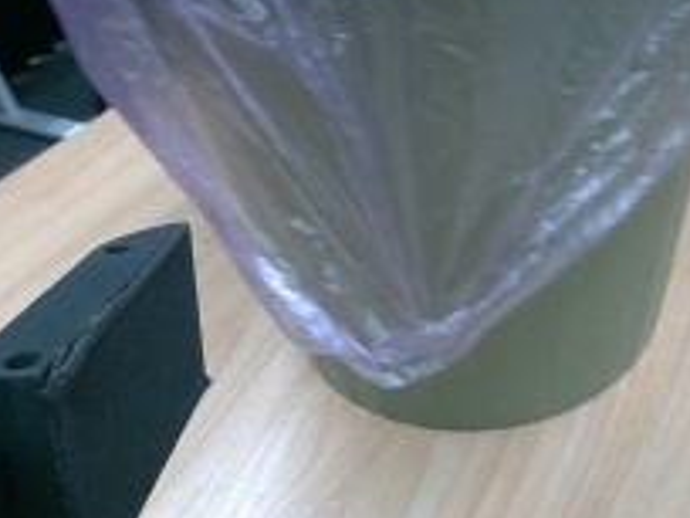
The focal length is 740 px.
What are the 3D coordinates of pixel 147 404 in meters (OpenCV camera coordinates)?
(-0.023, 0.017, 0.088)

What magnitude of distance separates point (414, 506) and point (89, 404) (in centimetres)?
20.3

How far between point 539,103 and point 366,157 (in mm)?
44

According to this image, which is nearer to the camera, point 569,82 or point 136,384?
point 136,384

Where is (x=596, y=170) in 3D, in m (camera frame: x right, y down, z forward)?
(0.067, -0.023, 0.189)

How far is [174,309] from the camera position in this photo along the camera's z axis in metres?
0.095

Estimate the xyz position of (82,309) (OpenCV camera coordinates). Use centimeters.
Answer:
(-2.7, 0.5, 8.0)

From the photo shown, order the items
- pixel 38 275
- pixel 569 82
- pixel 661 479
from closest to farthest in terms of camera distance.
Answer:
pixel 569 82, pixel 661 479, pixel 38 275

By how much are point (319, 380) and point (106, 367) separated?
237 mm

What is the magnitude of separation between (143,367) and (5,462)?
0.061ft

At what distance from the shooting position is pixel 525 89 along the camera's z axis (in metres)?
0.170

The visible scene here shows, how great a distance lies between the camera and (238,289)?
0.365 meters

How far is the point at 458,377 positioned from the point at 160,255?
0.179 meters

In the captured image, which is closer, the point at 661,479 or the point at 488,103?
the point at 488,103

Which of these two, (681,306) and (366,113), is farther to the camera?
(681,306)

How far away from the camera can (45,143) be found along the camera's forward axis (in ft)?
6.417

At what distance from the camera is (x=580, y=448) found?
26.0 cm

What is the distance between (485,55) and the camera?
163mm

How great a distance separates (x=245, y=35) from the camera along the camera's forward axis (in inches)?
6.69

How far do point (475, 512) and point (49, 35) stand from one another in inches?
94.10

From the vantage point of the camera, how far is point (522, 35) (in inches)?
6.32

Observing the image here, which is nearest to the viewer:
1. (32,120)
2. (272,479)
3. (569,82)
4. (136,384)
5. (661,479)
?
(136,384)

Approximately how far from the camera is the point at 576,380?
0.857 ft
